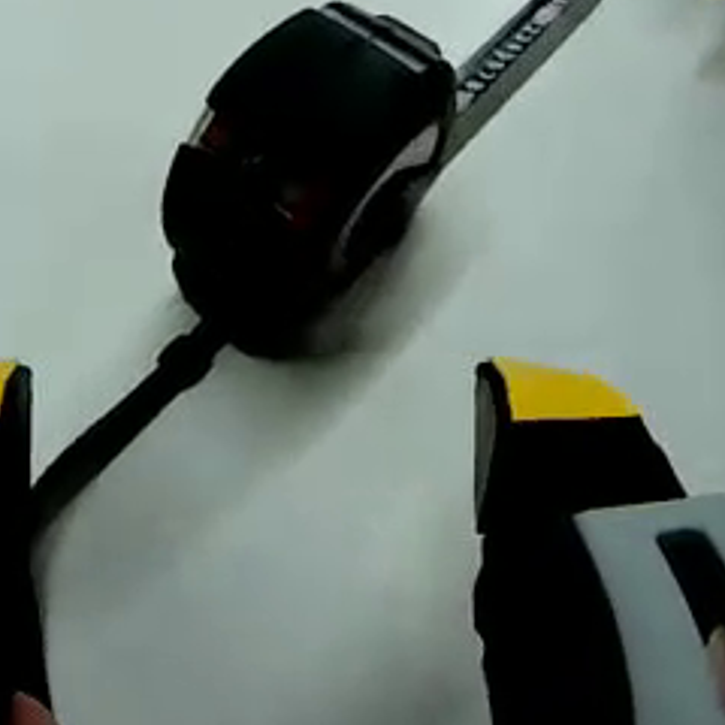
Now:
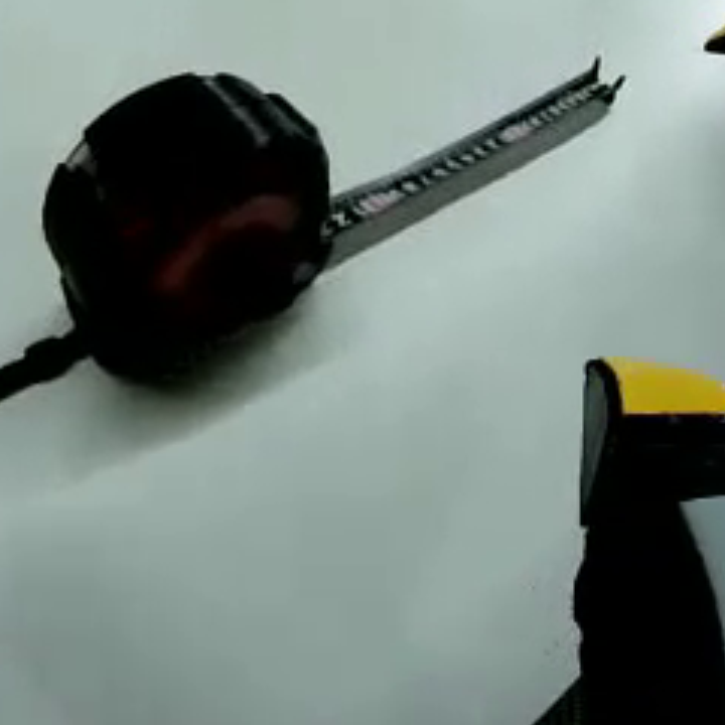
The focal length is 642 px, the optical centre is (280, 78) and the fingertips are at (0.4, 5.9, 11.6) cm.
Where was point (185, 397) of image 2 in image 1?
[331, 366]
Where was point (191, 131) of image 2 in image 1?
[337, 75]
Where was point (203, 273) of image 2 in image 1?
[360, 228]
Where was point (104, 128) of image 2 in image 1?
[229, 90]
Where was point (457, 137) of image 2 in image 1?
[496, 27]
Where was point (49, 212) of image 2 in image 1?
[169, 195]
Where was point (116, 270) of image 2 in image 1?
[275, 249]
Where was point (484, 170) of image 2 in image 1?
[531, 56]
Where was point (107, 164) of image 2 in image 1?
[238, 131]
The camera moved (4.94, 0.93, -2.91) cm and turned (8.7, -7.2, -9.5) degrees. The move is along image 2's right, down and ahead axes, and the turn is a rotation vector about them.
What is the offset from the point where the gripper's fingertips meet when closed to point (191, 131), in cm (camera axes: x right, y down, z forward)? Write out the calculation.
Same point in image 1: (337, 75)
Lens distortion: small
Corrected for the turn = (337, 75) rotated by (-8.7, 7.2, 9.5) degrees = (412, 190)
Disparity in x = 412 − 191 = 221 px
Pixels from centre = 412 − 280 = 132 px
Depth = (focal length × move right − pixels from centre × move ahead) / disparity = (642 × 4.94 − 132 × (-2.91)) / 221 = (3171.48 − (-384.12)) / 221 = 3555.6 / 221 = 16.1 cm
Right of the camera = (x − centre x) × depth / focal length = (191 − 280) × 16.1 / 642 = -2.2 cm
Down from the camera = (y − centre y) × depth / focal length = (131 − 78) × 16.1 / 642 = 1.3 cm
From the fingertips = (right, down, depth) − fingertips = (-2.2, 1.3, 16.1) − (0.4, 5.9, 11.6) = (-2.6, -4.6, 4.5) cm
Is that point where the fingertips would close? no
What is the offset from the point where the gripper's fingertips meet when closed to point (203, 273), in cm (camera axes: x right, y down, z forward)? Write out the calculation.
Same point in image 1: (360, 228)
Lens distortion: small
Corrected for the turn = (360, 228) rotated by (-8.7, 7.2, 9.5) degrees = (413, 359)
Disparity in x = 413 − 203 = 210 px
Pixels from centre = 413 − 280 = 133 px
Depth = (focal length × move right − pixels from centre × move ahead) / disparity = (642 × 4.94 − 133 × (-2.91)) / 210 = (3171.48 − (-387.03)) / 210 = 3558.51 / 210 = 16.9 cm
Right of the camera ≈ -2.1 cm
Down from the camera ≈ 5.4 cm
From the fingertips = (right, down, depth) − fingertips = (-2.1, 5.4, 16.9) − (0.4, 5.9, 11.6) = (-2.5, -0.5, 5.3) cm
Is that point where the fingertips would close? no
